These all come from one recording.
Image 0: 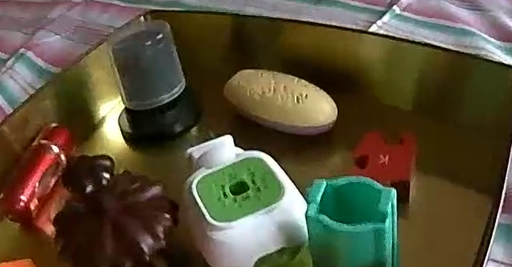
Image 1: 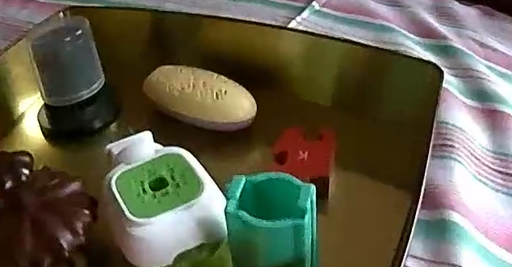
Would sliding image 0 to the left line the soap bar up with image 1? Yes.
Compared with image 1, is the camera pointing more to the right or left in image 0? Left.
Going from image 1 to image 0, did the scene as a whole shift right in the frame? Yes.
